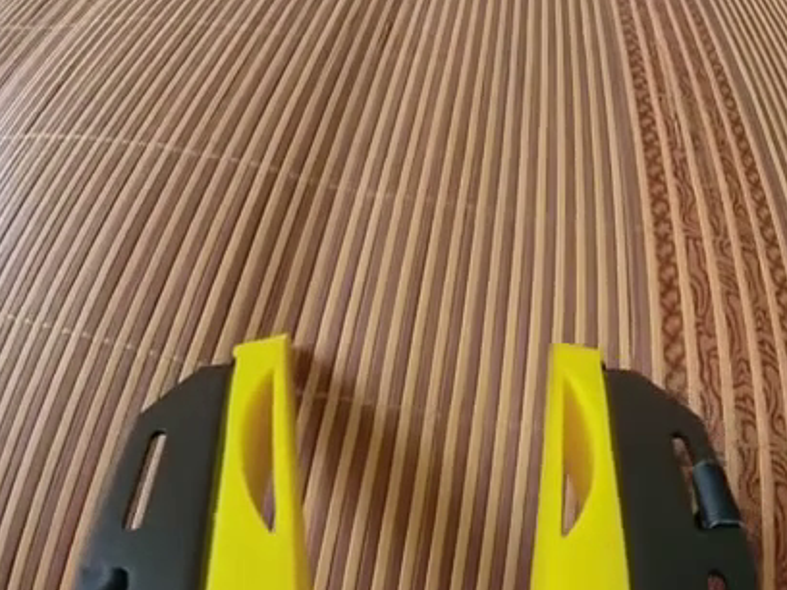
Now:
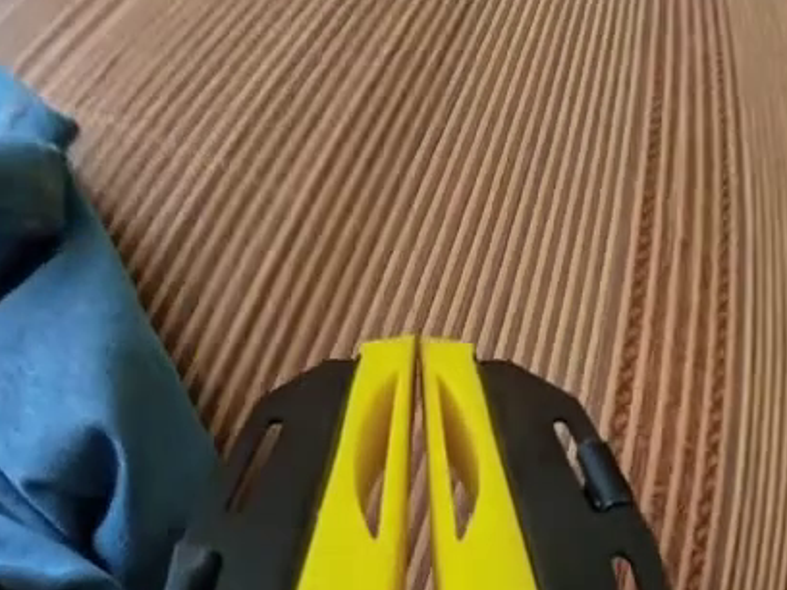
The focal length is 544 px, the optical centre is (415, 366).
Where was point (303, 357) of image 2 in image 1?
[295, 317]
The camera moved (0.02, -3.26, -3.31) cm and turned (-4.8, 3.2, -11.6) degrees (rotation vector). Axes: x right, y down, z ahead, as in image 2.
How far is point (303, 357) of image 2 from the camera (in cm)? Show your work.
Same point in image 1: (295, 317)
Lens distortion: small
Without the rotation = (295, 317) rotated by (4.8, -3.2, 11.6) degrees = (278, 243)
Parallax in y = 243 − 357 = -114 px
Pixels from centre = 243 − 366 = -123 px
Depth = (focal length × move down − pixels from centre × move ahead) / parallax = (544 × (-3.26) − (-123) × (-3.31)) / (-114) = (-1773.44 − 407.13) / (-114) = -2180.57 / (-114) = 19.1 cm
